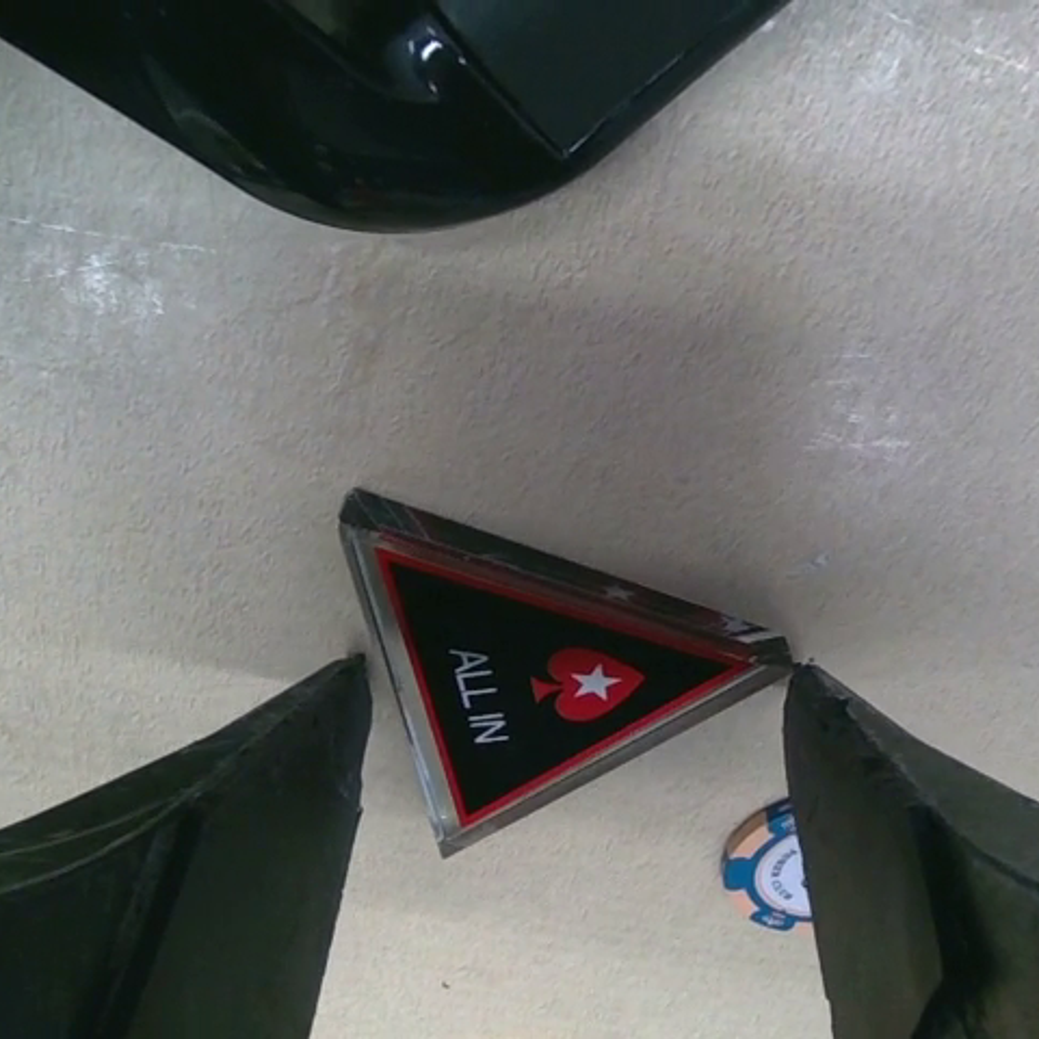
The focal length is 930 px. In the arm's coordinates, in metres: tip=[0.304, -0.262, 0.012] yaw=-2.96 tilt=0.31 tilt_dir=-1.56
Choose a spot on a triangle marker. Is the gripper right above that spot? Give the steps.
Triangle marker: at (557, 665)
Spot straight below the gripper: (576, 680)
Gap right in the image: about -0.003 m
Gap up in the image: about 0.008 m
Image right, in the arm's axes = (cos(yaw), sin(yaw)) = (cos(-2.96), sin(-2.96)) = (-0.984, -0.181)
Image up, in the arm's axes = (-sin(yaw), cos(yaw)) = (0.181, -0.984)
Move = gap right * image right + gap up * image up = -0.003 * (-0.984, -0.181) + 0.008 * (0.181, -0.984) = (0.004, -0.007) m
New position = tip + move = (0.304, -0.262) + (0.004, -0.007) = (0.308, -0.269) m
Length of the move = sqrt(0.004^2 + (-0.007)^2) = 0.008 m
Lined up (within 0.02 m)? 0.008 < 0.02, so yes
